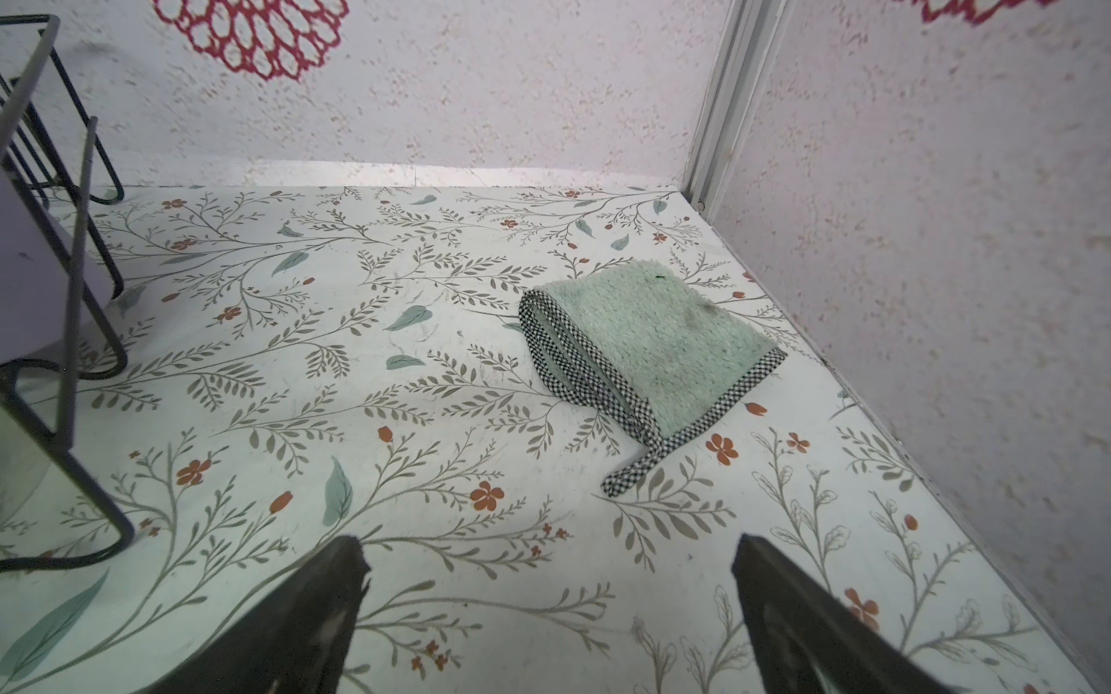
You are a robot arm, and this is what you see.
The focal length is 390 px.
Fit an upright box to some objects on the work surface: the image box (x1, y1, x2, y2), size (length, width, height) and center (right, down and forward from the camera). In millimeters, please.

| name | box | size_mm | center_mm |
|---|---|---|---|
| green cloth | [521, 262, 786, 456] | [123, 122, 25] | [54, -3, 249] |

